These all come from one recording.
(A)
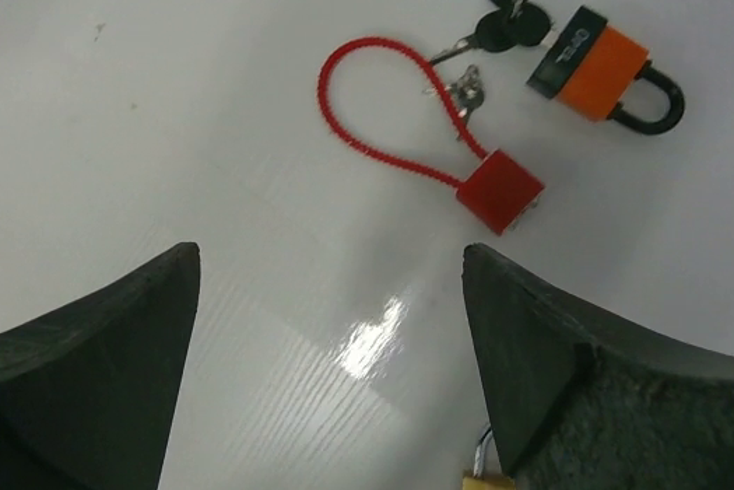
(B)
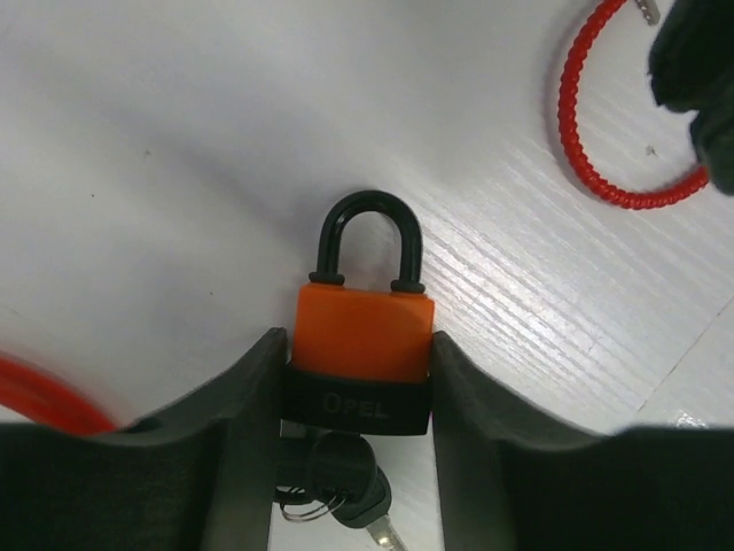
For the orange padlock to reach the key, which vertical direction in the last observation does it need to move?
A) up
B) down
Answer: B
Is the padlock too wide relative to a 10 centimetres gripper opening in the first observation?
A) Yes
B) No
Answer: B
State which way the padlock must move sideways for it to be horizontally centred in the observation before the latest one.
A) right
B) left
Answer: B
